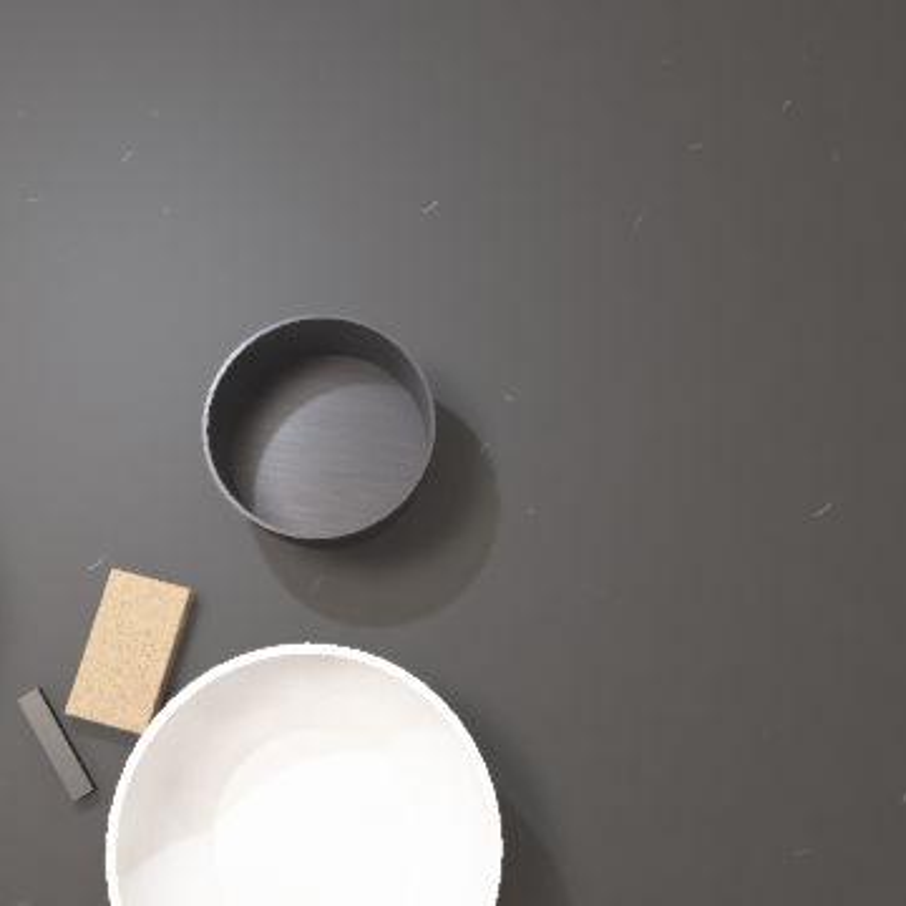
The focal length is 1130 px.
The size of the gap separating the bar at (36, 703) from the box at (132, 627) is 0.7 centimetres.
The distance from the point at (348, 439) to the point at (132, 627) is 16.0 centimetres.
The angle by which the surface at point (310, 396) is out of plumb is 90°.
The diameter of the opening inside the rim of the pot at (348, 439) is 12.0 centimetres.
